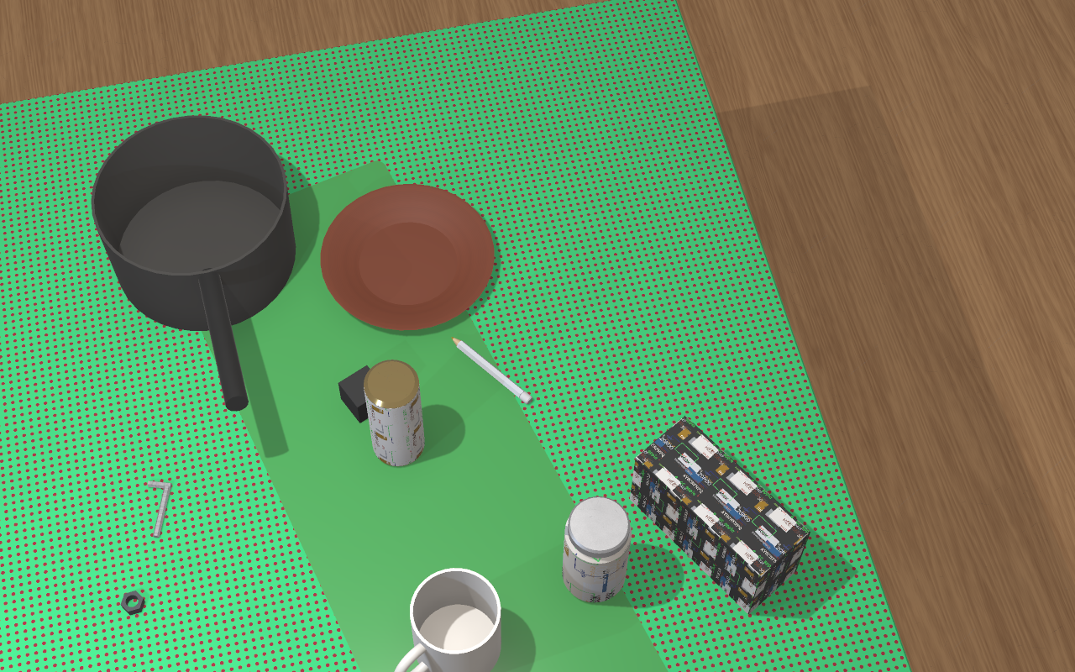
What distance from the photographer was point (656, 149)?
1.983 m

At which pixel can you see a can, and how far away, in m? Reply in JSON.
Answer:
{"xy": [395, 412], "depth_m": 1.675}

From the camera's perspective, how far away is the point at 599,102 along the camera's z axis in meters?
2.015

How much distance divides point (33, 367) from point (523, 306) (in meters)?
0.517

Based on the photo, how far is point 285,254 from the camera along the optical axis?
1.850m

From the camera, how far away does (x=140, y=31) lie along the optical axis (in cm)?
316.7

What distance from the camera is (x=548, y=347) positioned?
6.078ft

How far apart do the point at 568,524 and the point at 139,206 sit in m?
0.639

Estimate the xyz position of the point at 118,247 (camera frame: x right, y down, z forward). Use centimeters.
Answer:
(-45.3, -9.6, 190.1)

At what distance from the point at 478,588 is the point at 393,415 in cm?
18.3

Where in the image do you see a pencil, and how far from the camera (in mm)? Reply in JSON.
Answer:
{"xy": [493, 370], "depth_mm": 1827}

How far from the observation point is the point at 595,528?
161.5cm

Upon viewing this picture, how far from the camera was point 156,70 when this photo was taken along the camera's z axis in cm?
312.3

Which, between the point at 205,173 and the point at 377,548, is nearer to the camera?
the point at 377,548

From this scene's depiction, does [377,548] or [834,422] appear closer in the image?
[377,548]

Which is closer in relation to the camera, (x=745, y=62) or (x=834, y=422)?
(x=834, y=422)

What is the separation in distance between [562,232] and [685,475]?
1.219 ft

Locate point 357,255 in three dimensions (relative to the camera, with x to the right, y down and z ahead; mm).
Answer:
(-195, -87, 1900)

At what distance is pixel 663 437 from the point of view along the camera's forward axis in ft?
5.552
